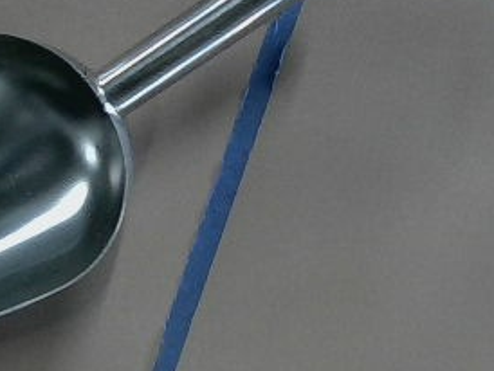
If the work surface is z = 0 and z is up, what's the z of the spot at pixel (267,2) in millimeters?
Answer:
51
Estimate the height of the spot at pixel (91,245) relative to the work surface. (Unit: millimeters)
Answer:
33
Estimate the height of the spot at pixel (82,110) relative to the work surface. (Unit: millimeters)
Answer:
41
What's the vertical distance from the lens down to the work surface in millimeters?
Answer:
334
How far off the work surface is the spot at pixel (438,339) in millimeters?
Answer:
0
